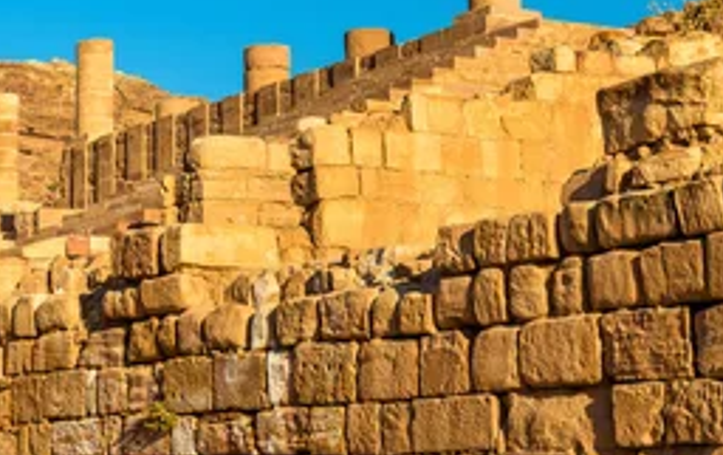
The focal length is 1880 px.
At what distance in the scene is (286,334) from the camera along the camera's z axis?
12125 millimetres

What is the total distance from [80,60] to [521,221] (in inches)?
1207

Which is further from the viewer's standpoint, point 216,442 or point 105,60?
point 105,60

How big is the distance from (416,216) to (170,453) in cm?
328

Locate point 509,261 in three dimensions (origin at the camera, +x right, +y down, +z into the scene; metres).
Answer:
(0.79, 0.18, 10.20)

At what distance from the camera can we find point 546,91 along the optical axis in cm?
1676

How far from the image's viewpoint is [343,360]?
11550 mm

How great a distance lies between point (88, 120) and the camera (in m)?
39.9

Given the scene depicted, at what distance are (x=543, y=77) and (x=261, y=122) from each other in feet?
42.8

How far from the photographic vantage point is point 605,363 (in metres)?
9.63

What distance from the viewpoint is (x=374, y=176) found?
15291mm

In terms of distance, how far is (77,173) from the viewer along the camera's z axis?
128 ft

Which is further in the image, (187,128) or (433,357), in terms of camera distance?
(187,128)

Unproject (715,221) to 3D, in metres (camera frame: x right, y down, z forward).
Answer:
(1.66, -0.03, 8.99)

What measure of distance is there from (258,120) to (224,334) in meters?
18.5

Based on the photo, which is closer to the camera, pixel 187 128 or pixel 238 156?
pixel 238 156

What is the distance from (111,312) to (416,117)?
10.5 ft

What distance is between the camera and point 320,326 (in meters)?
11.8

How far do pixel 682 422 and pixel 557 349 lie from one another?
35.4 inches

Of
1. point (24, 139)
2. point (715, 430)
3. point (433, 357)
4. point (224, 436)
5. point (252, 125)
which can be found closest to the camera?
point (715, 430)

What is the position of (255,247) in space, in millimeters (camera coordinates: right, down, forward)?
(-796, 149, 14170)

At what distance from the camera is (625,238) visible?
9.46 meters

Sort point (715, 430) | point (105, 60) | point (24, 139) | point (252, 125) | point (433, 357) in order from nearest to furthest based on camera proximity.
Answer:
point (715, 430)
point (433, 357)
point (252, 125)
point (105, 60)
point (24, 139)
